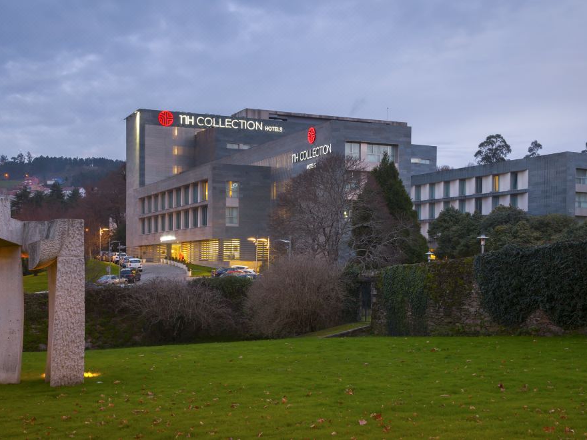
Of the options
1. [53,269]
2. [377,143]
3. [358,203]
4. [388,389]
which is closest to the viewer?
[388,389]

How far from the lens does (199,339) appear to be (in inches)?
1593

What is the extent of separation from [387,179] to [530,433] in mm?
45119

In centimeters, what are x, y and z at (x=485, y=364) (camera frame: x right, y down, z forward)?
(470, 352, 1674)

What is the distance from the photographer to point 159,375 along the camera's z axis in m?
16.9

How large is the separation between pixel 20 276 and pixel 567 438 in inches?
483

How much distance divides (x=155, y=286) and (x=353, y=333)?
1347 centimetres

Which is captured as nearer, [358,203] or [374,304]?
[374,304]

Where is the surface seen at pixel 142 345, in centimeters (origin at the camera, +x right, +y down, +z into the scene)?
(-873, 723, 3968)

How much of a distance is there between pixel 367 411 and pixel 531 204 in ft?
236

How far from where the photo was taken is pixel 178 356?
21.5 meters

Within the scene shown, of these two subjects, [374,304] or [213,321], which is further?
[213,321]

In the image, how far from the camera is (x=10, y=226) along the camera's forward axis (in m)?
15.7

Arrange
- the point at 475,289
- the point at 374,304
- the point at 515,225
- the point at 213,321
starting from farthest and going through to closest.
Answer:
the point at 515,225, the point at 213,321, the point at 374,304, the point at 475,289

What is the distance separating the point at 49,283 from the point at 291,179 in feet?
132

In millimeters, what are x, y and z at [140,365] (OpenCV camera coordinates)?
(-4213, 4012, 18903)

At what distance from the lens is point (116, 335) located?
40.4 meters

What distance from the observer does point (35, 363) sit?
20992 mm

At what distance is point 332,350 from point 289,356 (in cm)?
204

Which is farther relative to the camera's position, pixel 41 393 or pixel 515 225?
pixel 515 225

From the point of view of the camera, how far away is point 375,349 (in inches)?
861

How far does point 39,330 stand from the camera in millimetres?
38542

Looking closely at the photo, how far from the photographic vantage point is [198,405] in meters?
12.6
